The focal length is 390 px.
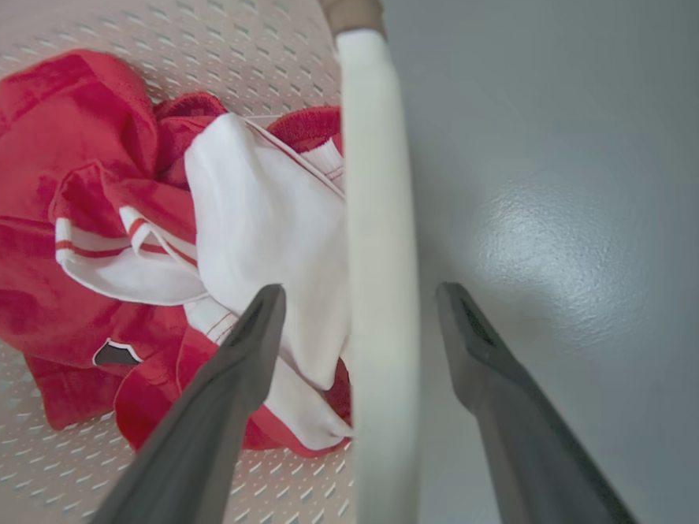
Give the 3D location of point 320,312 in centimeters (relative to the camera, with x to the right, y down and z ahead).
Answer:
(-1.3, 2.3, 17.4)

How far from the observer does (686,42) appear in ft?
0.54

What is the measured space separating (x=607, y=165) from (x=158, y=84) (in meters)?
0.21

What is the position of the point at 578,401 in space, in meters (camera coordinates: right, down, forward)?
(0.113, 0.069, 0.189)

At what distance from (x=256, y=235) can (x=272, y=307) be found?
72 millimetres

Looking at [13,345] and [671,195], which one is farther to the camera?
[13,345]

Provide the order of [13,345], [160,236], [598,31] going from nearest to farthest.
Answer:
[160,236], [598,31], [13,345]

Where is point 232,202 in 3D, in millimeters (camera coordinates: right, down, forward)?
(-48, -24, 156)

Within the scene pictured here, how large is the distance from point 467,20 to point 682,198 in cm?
13.1

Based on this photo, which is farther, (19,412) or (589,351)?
(19,412)

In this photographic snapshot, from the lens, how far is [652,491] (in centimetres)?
18.1

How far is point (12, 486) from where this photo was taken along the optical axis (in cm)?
18.0

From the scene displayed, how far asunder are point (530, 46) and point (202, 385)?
20.5cm

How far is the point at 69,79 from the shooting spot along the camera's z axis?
0.541ft

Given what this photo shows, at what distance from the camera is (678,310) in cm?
17.2

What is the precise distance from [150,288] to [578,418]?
0.21 meters

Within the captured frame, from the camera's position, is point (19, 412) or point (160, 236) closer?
point (160, 236)

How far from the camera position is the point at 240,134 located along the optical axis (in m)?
0.15

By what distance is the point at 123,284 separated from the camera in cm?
15.4

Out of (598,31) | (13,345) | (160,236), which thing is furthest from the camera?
(13,345)

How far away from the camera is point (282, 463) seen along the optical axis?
18.6 cm

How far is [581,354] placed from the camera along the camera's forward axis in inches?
7.39

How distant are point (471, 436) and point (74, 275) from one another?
20.2 centimetres
